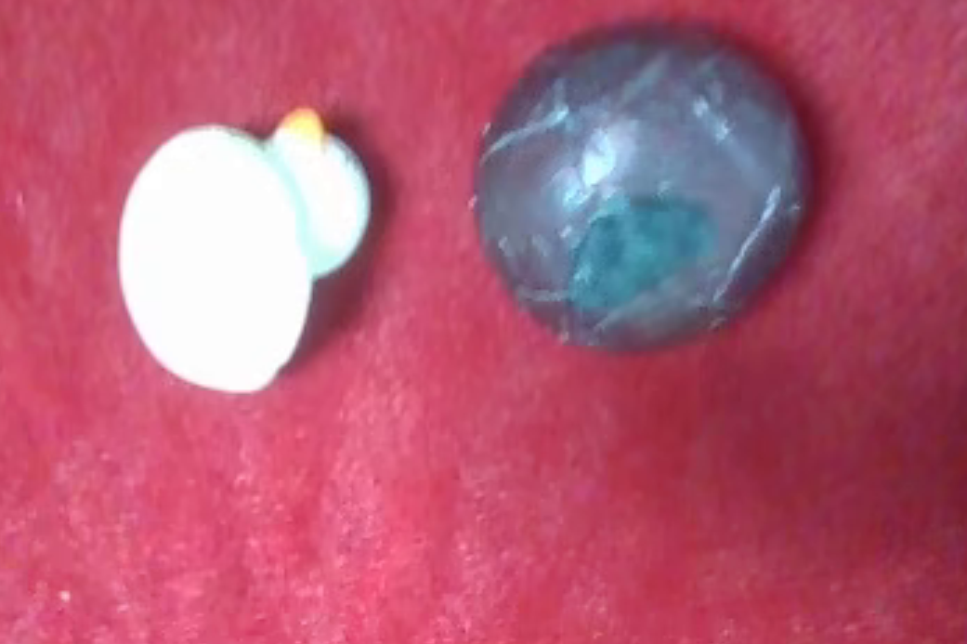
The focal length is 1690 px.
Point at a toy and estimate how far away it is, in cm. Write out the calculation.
Pixel: (639, 168)
Edges: (477, 188), (806, 188)
Span in the image = 806 - 477 = 329 px
Physical span ≈ 5.6 cm
Depth = focal length · physical span / span in the image = 1690 · 5.6 / 329 = 28.8 cm
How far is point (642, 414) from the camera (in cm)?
34.6
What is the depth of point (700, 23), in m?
0.333
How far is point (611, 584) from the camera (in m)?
0.352
